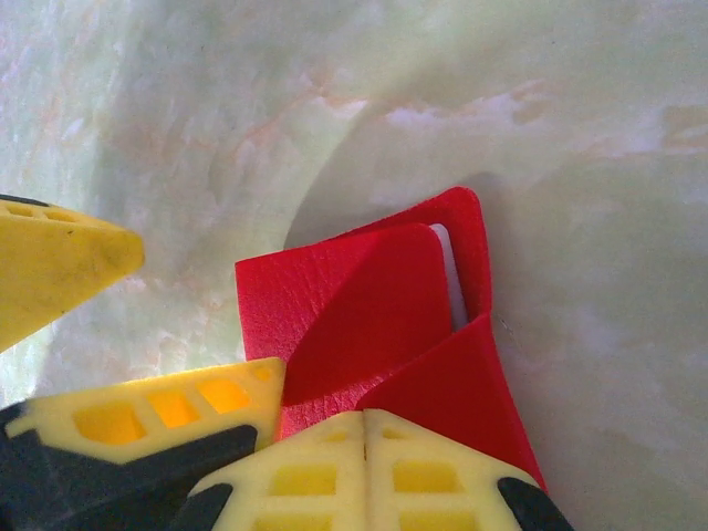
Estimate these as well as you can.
How far away from the viewer does the spot at [622, 187] sit?
Answer: 8.5 cm.
Tell me the distance from the viewpoint to the spot at [691, 439].
Answer: 7.7 cm.
how far behind the spot at [427, 371], depth-wise, is the spot at [299, 64]?
Answer: 4.7 cm.
Of the spot at [396, 428] and the spot at [462, 152], is the latter farther from the camera?
Answer: Yes.
Work out how far the spot at [653, 423] is from the spot at [691, 439].
Answer: 0.6 cm.
Find the depth of the spot at [653, 423].
Answer: 8.0 cm.
